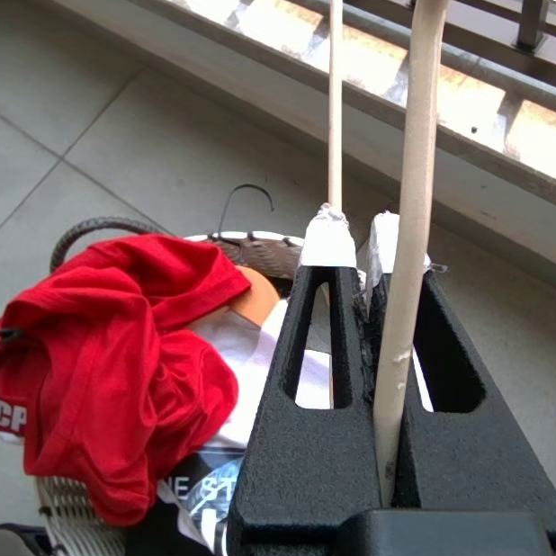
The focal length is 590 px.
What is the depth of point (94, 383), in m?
0.422
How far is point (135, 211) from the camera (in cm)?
103.0
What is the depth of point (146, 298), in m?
0.461
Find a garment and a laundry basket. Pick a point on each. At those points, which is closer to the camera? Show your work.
Garment: pixel (110, 384), depth: about 42.2 cm
Laundry basket: pixel (85, 540), depth: about 50.8 cm
Depths: 42.2 < 50.8
Answer: garment
